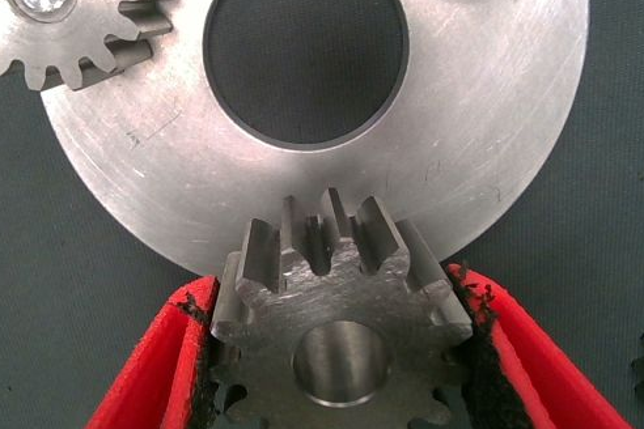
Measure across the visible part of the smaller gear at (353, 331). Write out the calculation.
Actual span ≈ 3.6 cm
Opposite edges: (218, 304), (446, 350)
Span in pixels = √((446 − 218)² + (350 − 304)²) = 233 px
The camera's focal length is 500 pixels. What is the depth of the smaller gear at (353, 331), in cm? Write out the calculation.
Distance = focal length × actual span ÷ span in pixels = 500 × 3.6 ÷ 233 = 7.7 cm
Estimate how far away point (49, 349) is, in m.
0.159
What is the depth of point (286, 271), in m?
0.075
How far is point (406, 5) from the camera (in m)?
0.121
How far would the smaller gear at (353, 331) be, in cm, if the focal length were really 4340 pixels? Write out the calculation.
Distance = focal length × actual span ÷ span in pixels = 4340 × 3.6 ÷ 233 = 67.1 cm
